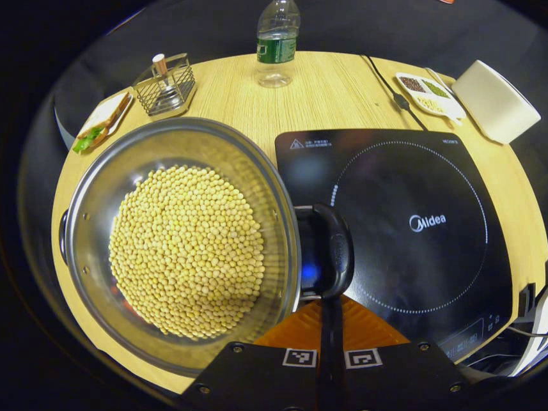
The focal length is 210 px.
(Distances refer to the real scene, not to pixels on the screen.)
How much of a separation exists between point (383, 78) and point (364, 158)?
11.31 inches

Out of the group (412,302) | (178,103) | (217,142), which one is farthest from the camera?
(178,103)

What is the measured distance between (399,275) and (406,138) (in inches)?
6.70

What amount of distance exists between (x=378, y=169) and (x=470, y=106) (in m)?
0.40

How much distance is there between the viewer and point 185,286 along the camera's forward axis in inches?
6.79

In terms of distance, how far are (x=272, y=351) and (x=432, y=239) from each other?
6.71 inches

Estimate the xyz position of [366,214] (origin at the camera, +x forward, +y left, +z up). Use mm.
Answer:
(158, -77, -9)

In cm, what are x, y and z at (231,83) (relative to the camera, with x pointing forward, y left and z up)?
(31.0, 9.5, 24.8)

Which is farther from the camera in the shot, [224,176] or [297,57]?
[297,57]

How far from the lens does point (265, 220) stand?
0.18 meters

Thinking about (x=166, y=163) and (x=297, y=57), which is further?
(x=297, y=57)

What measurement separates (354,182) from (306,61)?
367mm

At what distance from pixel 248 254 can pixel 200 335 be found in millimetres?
110

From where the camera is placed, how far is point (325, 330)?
8.8 centimetres

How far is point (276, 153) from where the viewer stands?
18.6cm

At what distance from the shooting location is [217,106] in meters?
0.28

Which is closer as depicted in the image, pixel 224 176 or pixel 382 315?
pixel 382 315

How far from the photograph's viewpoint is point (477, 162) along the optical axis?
0.692ft

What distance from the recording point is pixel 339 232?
0.13 metres

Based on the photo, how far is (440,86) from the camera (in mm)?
282

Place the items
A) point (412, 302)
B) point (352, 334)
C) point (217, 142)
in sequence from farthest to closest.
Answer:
1. point (217, 142)
2. point (412, 302)
3. point (352, 334)

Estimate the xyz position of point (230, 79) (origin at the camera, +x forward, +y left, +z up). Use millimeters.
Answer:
(316, 101, 265)

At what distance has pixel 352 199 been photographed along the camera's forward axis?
0.539ft
